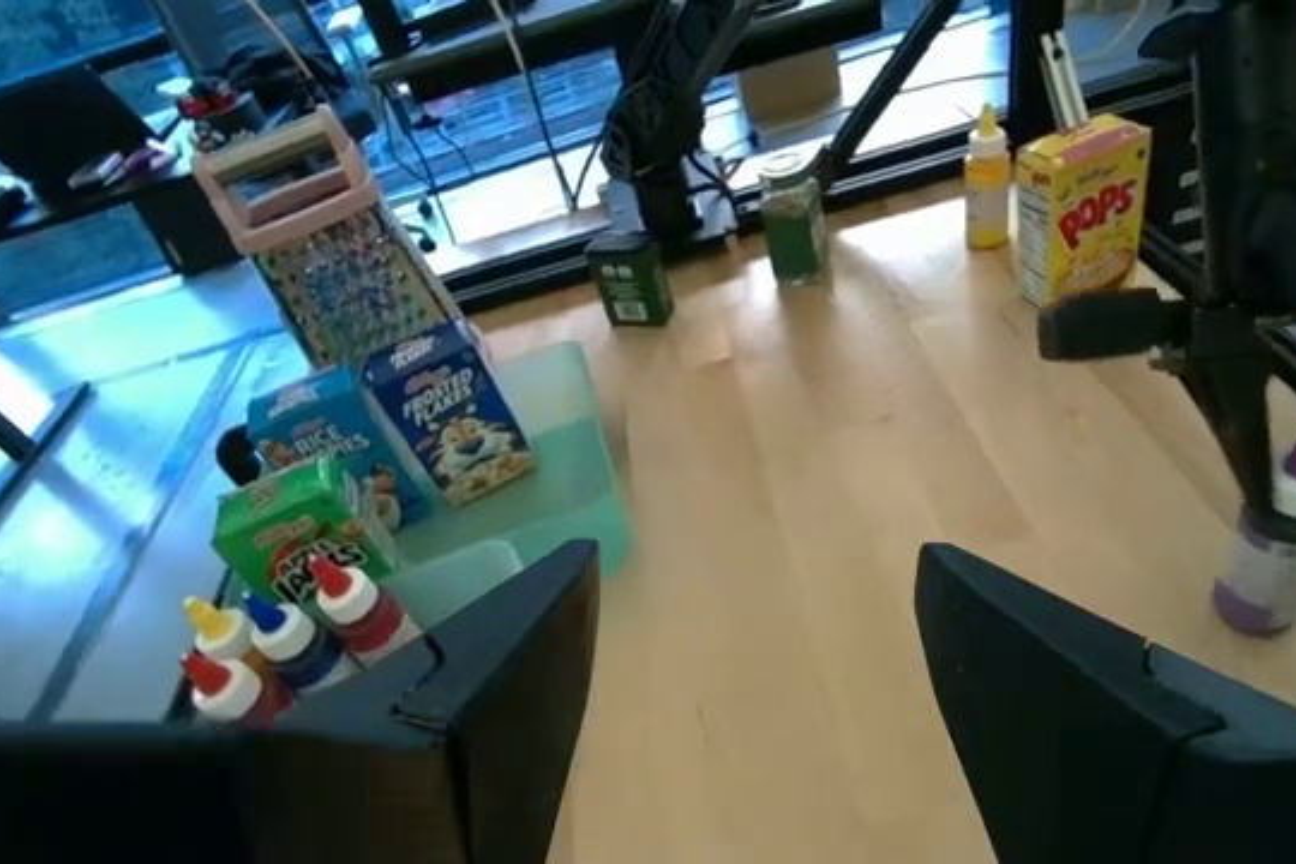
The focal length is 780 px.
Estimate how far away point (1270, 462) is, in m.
0.320
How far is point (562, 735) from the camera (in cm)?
8.8
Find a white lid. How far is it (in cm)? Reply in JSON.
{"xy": [279, 644], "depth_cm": 39.8}
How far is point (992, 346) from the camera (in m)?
0.572
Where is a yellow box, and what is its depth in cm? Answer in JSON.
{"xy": [1086, 164], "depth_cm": 50.8}
